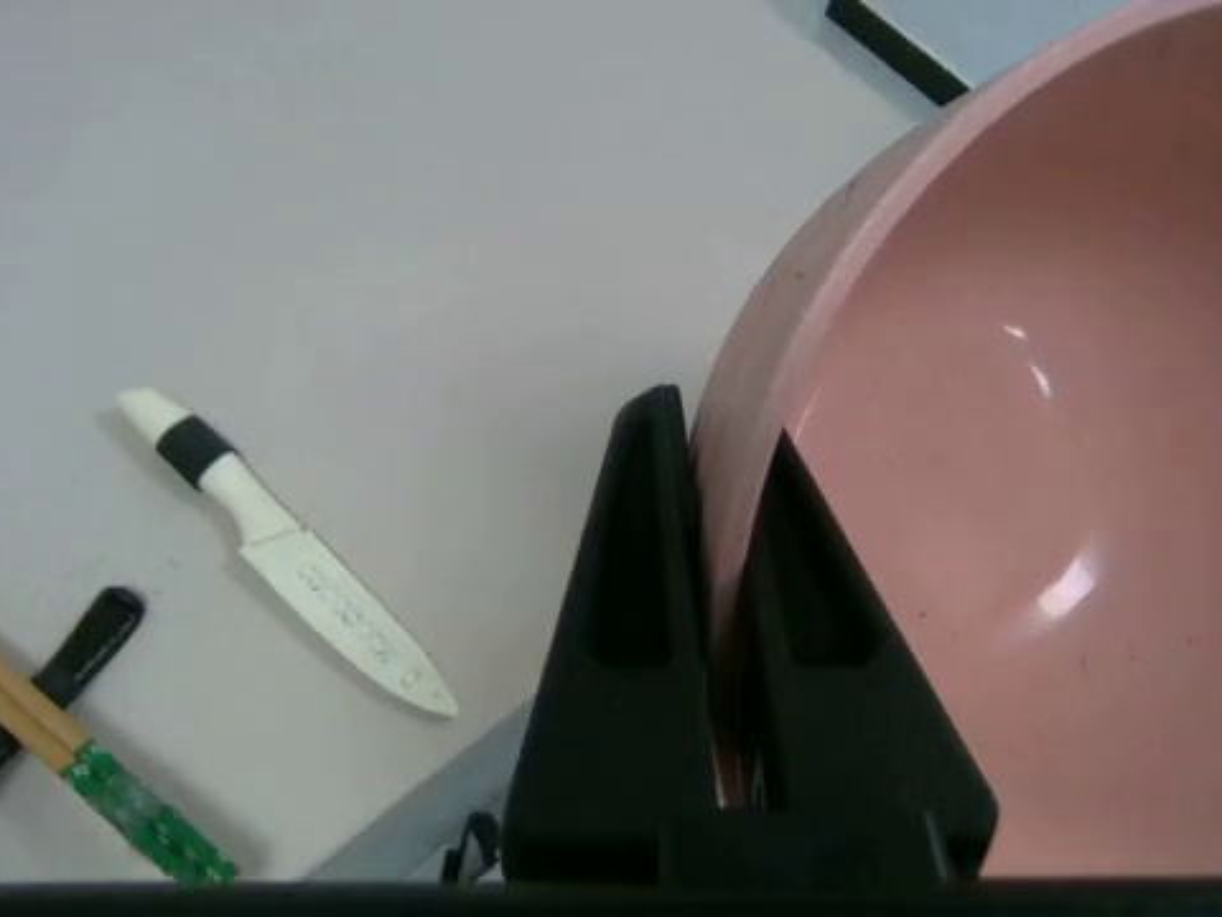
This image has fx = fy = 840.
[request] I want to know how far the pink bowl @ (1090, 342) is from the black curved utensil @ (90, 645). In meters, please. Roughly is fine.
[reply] 0.34
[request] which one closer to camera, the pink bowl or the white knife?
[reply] pink bowl
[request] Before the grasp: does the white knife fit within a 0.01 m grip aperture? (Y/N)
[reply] N
